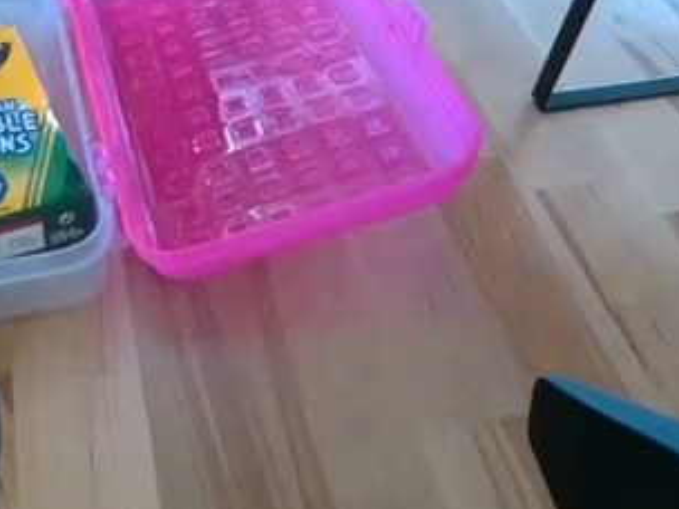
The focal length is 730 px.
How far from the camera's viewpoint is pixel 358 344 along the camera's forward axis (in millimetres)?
267

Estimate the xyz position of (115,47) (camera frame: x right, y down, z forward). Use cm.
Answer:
(-11.0, -10.2, 34.8)

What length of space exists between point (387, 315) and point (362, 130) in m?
0.098

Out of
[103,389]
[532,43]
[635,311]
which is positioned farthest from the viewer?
[532,43]

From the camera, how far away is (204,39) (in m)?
0.361

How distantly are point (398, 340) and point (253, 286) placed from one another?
0.057 meters

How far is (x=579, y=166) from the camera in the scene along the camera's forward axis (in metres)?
0.345

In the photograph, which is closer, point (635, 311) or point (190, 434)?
point (190, 434)

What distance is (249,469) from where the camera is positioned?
0.230 metres

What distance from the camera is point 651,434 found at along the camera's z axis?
0.091 metres

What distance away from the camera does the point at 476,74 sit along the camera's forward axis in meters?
0.377

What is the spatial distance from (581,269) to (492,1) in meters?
0.183

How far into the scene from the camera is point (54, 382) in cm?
23.7

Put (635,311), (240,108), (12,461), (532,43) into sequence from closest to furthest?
(12,461) < (635,311) < (240,108) < (532,43)

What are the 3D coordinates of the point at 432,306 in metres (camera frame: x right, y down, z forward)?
(0.033, 0.020, 0.283)

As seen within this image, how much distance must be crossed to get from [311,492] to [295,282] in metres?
0.083

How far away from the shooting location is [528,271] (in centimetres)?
30.1

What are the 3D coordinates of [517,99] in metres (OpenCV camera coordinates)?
(0.082, -0.073, 0.369)

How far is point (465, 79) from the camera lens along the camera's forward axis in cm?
37.4

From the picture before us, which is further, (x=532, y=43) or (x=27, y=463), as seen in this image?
(x=532, y=43)

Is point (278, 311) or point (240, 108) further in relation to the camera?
point (240, 108)

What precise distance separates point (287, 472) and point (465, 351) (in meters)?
0.081

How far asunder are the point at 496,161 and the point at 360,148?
0.198ft
